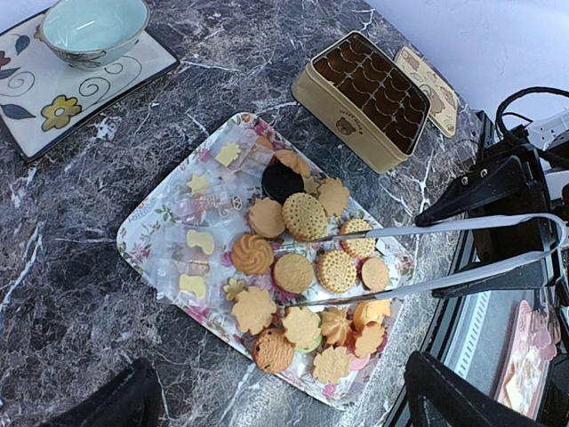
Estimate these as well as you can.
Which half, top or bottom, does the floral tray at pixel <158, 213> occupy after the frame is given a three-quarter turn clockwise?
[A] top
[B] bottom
[B] bottom
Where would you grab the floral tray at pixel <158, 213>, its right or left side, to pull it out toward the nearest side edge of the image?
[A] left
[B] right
[A] left
